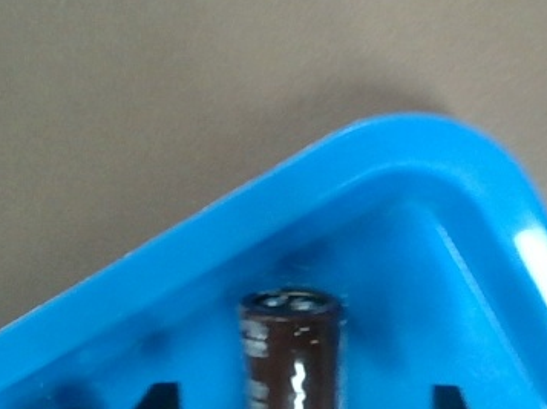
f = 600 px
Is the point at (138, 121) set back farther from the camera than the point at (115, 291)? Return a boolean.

true

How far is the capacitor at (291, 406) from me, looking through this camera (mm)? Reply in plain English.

159 mm.

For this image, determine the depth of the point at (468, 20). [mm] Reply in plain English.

It's 166 mm away.

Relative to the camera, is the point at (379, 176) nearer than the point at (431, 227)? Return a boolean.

true

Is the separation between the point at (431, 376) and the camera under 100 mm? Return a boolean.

false

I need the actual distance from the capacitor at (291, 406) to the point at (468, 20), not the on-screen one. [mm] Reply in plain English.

Somewhere around 119 mm.

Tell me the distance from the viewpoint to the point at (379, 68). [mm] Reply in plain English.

Close to 172 mm.

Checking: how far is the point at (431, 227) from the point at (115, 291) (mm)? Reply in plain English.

I'd say 89 mm.

